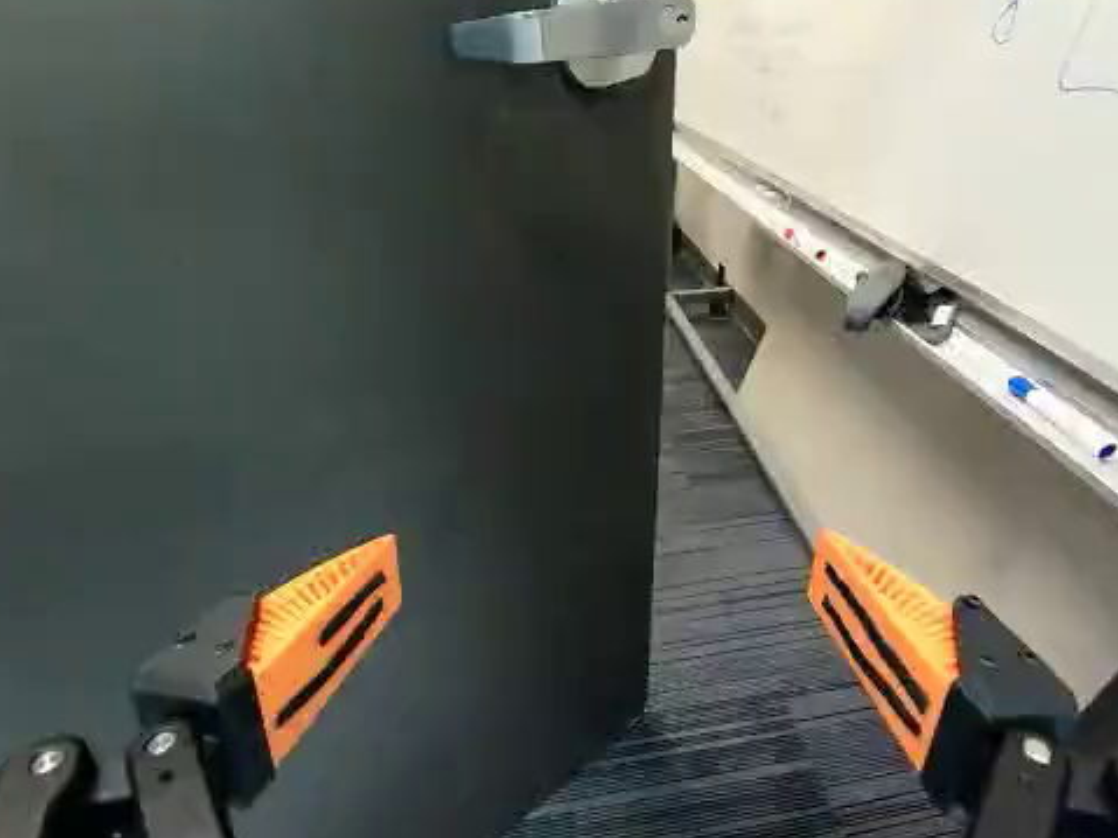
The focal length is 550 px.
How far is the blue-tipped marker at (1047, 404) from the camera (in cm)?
51.6
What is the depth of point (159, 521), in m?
0.342
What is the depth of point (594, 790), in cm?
87.9
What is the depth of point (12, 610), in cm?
31.3
